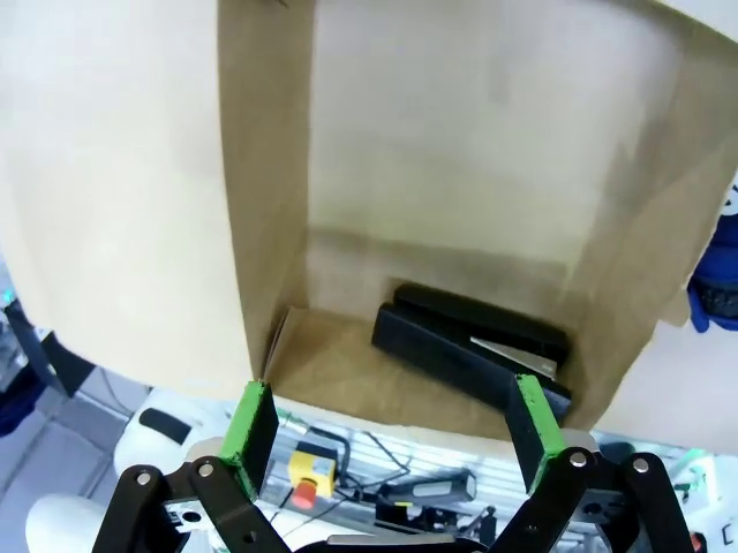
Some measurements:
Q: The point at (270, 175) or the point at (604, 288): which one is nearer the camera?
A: The point at (270, 175)
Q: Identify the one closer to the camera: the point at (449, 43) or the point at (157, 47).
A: The point at (157, 47)
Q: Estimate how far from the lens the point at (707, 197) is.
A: About 12.1 cm
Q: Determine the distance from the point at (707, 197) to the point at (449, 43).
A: About 13.3 cm
